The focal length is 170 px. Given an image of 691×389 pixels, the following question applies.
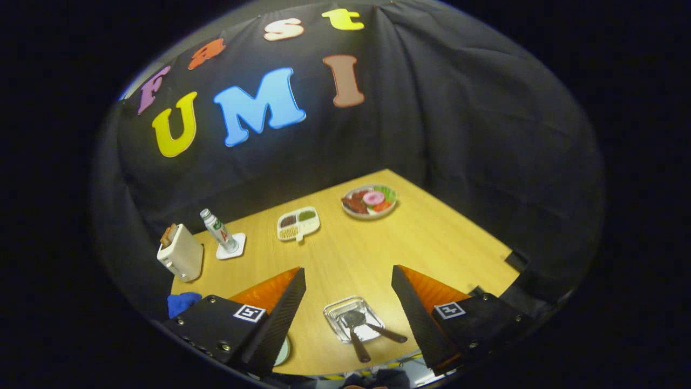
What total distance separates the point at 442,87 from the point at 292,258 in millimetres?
869

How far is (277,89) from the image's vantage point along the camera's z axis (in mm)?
477

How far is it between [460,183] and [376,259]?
1.682 feet

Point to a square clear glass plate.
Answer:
(337, 316)

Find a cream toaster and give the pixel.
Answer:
(181, 253)

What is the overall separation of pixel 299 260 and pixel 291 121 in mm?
547

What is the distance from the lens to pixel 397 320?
0.254 meters

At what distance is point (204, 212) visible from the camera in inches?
16.91

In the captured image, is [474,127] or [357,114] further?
[357,114]

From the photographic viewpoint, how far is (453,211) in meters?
0.538

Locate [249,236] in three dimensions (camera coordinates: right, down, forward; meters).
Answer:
(-0.384, 0.168, 0.563)

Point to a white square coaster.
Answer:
(231, 248)

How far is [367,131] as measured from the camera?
69.4 cm

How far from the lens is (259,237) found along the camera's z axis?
554 millimetres

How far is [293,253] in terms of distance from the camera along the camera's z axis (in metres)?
0.477

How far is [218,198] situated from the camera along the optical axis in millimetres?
587

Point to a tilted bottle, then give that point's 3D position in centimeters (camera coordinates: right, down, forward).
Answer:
[218, 230], at (-44.9, 13.0, 45.6)

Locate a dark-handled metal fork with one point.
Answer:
(356, 335)

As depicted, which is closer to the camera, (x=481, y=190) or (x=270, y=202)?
(x=481, y=190)

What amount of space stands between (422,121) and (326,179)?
53.0 cm

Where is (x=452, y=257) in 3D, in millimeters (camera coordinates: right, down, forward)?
(265, 180, 372)

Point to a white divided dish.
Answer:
[298,223]

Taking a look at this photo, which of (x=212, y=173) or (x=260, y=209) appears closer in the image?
(x=212, y=173)
